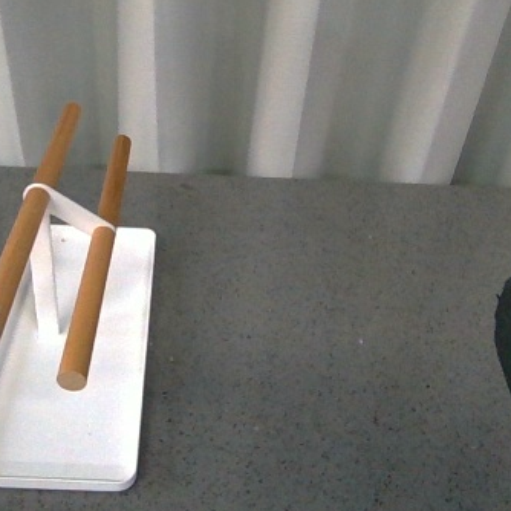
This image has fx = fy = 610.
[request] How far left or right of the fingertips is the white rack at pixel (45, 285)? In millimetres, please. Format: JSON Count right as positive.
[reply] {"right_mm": -109}
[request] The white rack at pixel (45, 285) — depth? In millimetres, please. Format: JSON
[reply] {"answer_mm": 437}
